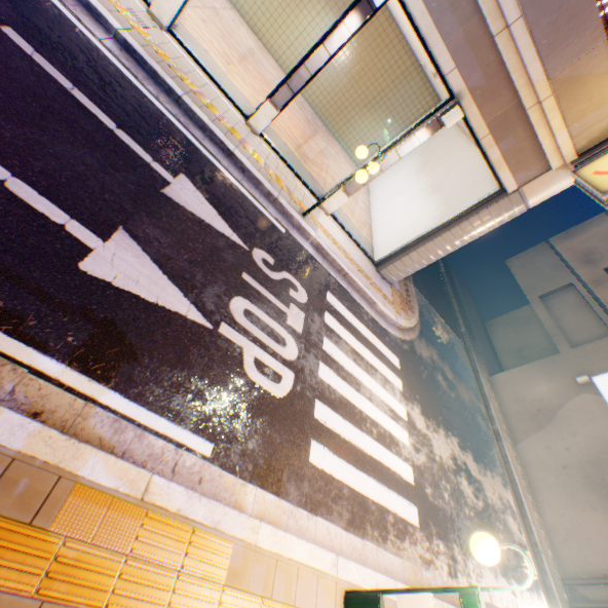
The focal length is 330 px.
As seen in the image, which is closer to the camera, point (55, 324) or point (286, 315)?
point (55, 324)

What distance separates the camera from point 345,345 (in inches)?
293

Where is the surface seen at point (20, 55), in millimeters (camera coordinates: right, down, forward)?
(-3782, -3316, 4406)

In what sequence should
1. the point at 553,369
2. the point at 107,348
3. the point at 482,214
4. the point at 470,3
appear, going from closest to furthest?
the point at 107,348
the point at 470,3
the point at 482,214
the point at 553,369

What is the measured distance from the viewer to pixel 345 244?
979cm

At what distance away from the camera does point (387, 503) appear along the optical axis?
19.6 feet

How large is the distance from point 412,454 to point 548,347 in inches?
696

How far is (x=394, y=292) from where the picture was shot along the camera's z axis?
37.1 ft

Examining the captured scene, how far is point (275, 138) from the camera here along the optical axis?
951 centimetres

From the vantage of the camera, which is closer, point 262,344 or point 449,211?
point 262,344

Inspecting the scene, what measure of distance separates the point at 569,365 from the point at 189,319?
16.8m

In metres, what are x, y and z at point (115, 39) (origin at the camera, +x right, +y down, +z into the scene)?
(-3.50, -4.94, 6.09)

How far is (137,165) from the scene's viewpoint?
16.8 ft

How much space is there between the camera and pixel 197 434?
389 centimetres

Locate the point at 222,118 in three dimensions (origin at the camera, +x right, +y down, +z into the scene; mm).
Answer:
(-1865, -4272, 7496)

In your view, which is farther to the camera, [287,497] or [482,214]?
[482,214]

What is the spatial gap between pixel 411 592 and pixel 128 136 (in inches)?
286

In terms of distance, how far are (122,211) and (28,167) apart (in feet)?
3.37

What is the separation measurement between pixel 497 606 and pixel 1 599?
30.3 feet

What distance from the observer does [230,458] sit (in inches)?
160

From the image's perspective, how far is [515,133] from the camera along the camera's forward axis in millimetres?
7677

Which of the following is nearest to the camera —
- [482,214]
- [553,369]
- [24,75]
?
[24,75]

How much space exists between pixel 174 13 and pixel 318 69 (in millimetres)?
3322
